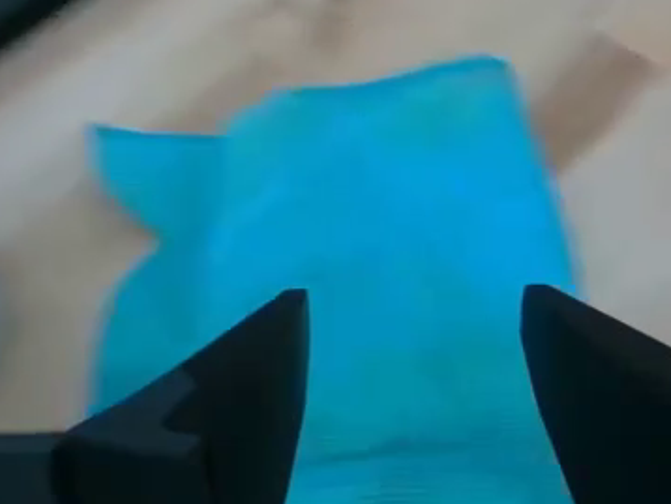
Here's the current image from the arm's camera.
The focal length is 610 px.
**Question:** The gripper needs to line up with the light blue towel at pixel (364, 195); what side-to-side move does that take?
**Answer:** 0.008 m to the left.

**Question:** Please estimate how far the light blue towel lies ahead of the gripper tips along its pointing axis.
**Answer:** About 0.081 m.

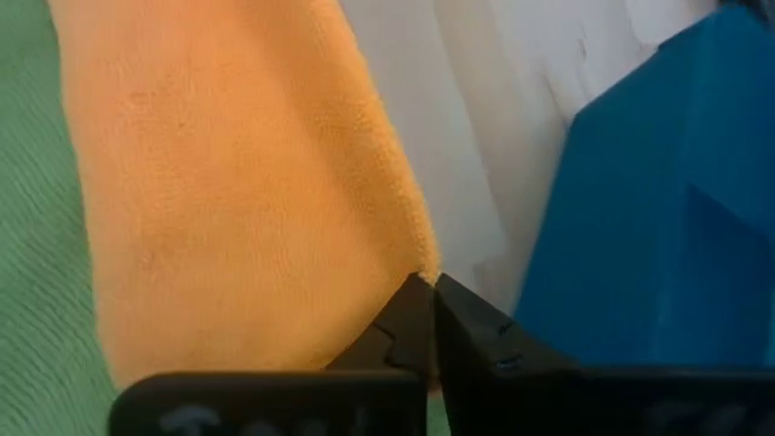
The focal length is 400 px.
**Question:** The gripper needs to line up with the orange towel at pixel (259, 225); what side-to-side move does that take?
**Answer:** 0.054 m to the left.

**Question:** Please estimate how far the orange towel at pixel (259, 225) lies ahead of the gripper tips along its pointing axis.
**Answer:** About 0.027 m.

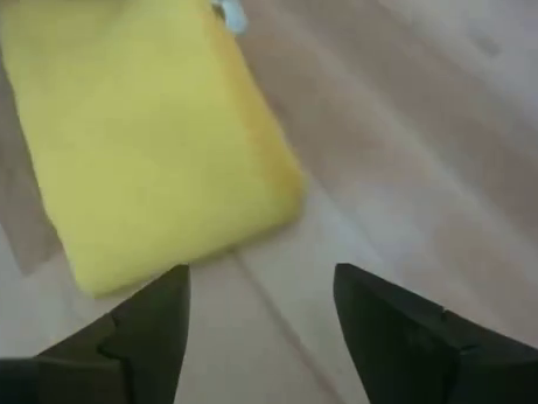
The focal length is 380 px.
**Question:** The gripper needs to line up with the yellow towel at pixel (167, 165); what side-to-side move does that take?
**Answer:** 0.034 m to the left.

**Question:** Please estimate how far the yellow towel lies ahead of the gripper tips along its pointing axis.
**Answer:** About 0.049 m.

